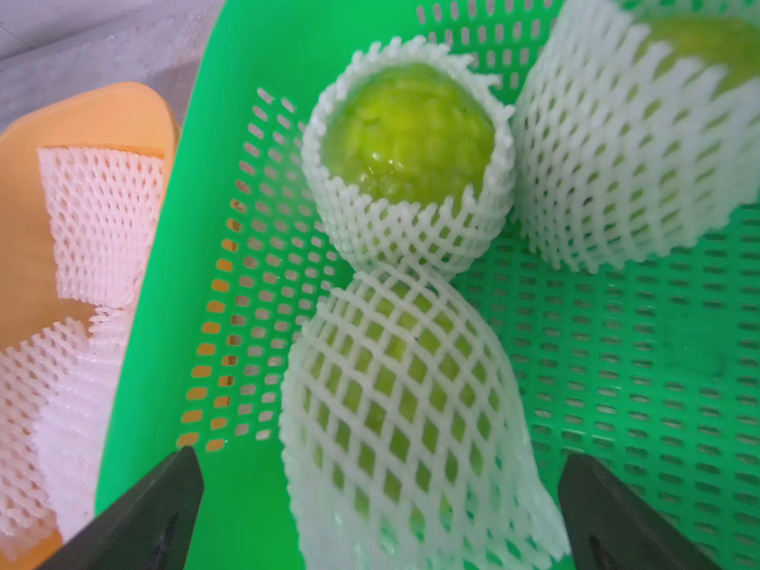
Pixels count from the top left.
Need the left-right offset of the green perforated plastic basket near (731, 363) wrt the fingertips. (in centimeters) 14.2 right
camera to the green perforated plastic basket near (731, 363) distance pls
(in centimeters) 15.2
